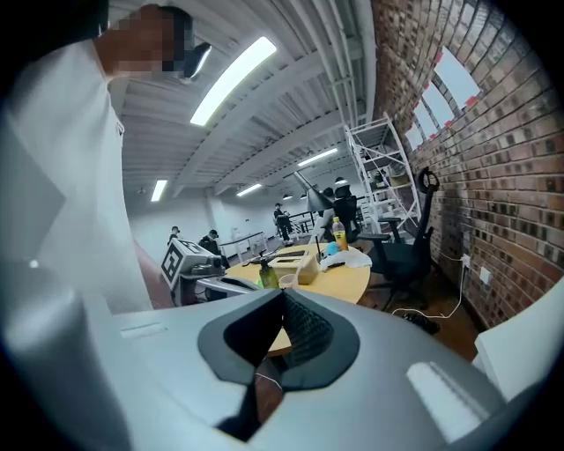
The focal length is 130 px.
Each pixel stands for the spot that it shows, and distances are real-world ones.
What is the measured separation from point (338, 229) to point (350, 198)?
1.48 m

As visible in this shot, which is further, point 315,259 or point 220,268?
point 315,259

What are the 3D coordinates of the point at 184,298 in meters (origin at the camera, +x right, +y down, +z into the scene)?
(-0.148, 0.112, 0.157)

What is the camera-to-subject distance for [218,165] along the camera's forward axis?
12.024ft

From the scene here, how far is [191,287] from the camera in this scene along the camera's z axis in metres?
0.17

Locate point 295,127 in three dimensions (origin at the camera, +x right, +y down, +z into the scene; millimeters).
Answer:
(311, -2409, 2883)

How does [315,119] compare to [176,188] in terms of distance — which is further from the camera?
[176,188]

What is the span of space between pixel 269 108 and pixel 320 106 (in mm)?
1112

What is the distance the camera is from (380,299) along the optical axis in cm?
100.8

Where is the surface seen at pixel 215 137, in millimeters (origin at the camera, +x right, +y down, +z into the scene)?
(-1334, -1694, 2185)

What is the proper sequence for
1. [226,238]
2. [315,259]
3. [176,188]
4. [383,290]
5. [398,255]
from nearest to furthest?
1. [315,259]
2. [398,255]
3. [383,290]
4. [176,188]
5. [226,238]

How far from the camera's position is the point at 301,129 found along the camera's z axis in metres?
2.92

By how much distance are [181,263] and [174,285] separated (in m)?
0.04

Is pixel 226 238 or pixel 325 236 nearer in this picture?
pixel 325 236

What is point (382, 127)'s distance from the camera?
1.37m

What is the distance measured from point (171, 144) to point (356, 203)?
3.67m

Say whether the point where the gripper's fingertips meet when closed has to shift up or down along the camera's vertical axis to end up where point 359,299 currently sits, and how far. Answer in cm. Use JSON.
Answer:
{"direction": "down", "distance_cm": 17.0}

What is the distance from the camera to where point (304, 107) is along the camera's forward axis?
2200 millimetres

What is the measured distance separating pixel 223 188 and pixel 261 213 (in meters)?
1.78

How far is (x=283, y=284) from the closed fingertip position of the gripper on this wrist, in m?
0.38

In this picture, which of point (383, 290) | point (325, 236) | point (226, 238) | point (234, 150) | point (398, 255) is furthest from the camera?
point (226, 238)

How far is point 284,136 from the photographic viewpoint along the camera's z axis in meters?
3.17

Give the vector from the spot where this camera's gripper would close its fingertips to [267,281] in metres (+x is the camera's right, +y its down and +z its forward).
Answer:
(-0.052, 0.166, 0.370)

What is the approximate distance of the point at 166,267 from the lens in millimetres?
174

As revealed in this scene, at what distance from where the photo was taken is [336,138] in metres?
3.51

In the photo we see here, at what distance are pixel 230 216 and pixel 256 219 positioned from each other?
103.0 centimetres

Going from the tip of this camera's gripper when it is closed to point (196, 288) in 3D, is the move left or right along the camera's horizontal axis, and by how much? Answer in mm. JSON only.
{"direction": "left", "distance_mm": 123}
